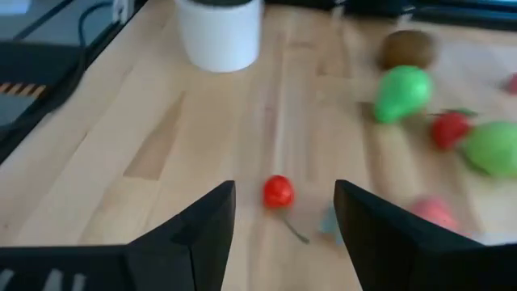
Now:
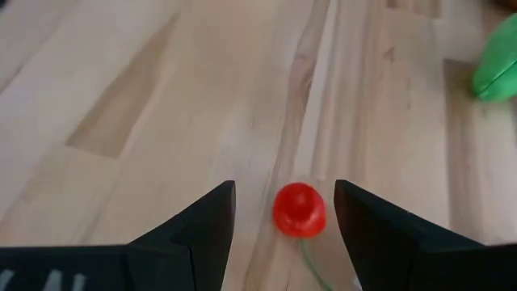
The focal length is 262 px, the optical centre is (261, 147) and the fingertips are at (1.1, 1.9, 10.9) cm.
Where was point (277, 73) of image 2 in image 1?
[253, 120]
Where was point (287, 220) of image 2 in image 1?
[272, 196]
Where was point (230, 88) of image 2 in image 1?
[224, 132]
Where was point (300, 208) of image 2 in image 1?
[279, 189]
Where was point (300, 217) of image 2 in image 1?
[279, 194]
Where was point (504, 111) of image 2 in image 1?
[397, 128]
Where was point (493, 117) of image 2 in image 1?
[391, 132]
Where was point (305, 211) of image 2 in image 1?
[282, 190]
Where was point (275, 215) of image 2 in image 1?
[265, 197]
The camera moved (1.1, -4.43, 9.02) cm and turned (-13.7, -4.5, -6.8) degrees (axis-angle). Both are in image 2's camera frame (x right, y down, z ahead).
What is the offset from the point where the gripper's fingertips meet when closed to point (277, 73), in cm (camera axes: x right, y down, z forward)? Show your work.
Same point in image 1: (253, 120)
Lens distortion: small, but the point shifts too little to triangulate reliably
Depth ≈ 18.7 cm
Right of the camera = (x − centre x) × depth ÷ focal length = (277 − 261) × 18.7 ÷ 262 = 1.1 cm
Down from the camera = (y − centre y) × depth ÷ focal length = (73 − 147) × 18.7 ÷ 262 = -5.3 cm
Offset = (right, down, depth) − fingertips = (1.1, -5.3, 18.7) − (1.1, 1.9, 10.9) = (0.0, -7.2, 7.8) cm
Between the fingers? no
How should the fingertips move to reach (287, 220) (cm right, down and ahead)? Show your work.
Same point in image 1: (272, 196)
Lens distortion: small
Without the rotation = (272, 196) rotated by (13.7, 4.5, 6.8) degrees = (290, 135)
Parallax in y = 135 − 220 = -85 px
Pixels from centre = 135 − 147 = -12 px
Depth = (focal length × move down − pixels from centre × move ahead) ÷ parallax = (262 × (-4.43) − (-12) × 9.02) ÷ (-85) = (-1160.66 − (-108.24)) ÷ (-85) = -1052.42 ÷ (-85) = 12.4 cm
Right of the camera = (x − centre x) × depth ÷ focal length = (287 − 261) × 12.4 ÷ 262 = 1.2 cm
Down from the camera = (y − centre y) × depth ÷ focal length = (220 − 147) × 12.4 ÷ 262 = 3.5 cm
Offset = (right, down, depth) − fingertips = (1.2, 3.5, 12.4) − (1.1, 1.9, 10.9) = (0.1, 1.6, 1.5) cm
Between the fingers? no
